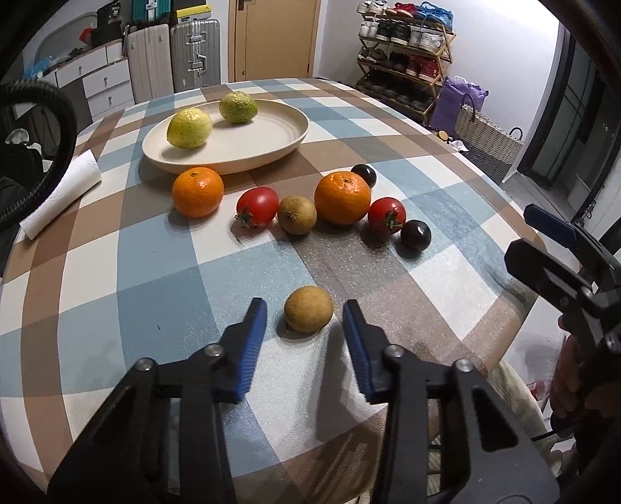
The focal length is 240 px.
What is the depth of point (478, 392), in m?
0.051
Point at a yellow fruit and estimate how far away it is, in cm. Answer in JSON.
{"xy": [189, 128], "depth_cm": 20.7}
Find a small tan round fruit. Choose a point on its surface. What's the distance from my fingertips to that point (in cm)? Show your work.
Where the fingertips would meet: pixel (304, 305), depth ≈ 13.1 cm
Small tan round fruit: pixel (309, 309), depth ≈ 11.6 cm
Forward = object depth − fingertip depth = 11.6 − 13.1 = -1.5 cm
Right of the fingertips ≈ 0.2 cm
Down from the fingertips ≈ -0.2 cm
Distance = √(forward² + right² + down²) = √((-1.5)² + 0.2² + (-0.2)²) = 1.5 cm
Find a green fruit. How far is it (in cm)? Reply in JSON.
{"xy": [238, 107], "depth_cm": 26.4}
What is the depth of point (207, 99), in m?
0.393
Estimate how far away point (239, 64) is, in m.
1.723
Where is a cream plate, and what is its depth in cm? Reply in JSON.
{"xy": [268, 136], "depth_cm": 27.1}
